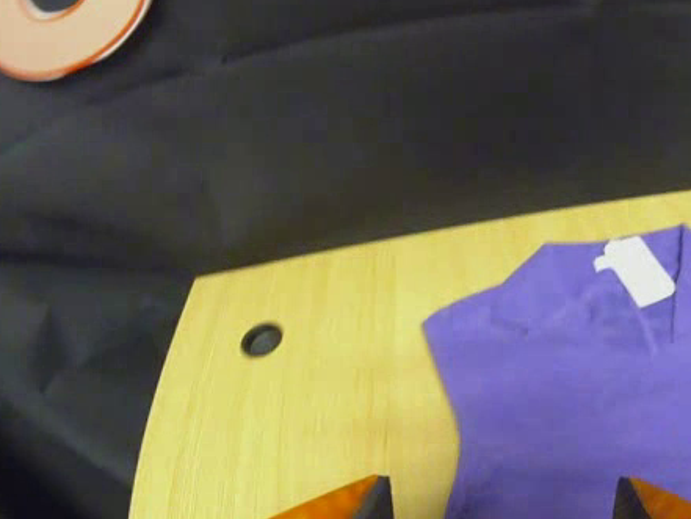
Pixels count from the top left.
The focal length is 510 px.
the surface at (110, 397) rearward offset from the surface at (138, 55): 35.3 cm.
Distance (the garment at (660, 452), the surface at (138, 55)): 61.8 cm.
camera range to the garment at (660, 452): 31.4 cm.
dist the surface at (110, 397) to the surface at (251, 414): 41.8 cm.
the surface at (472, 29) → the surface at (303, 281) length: 40.8 cm.
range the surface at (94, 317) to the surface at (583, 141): 76.5 cm.
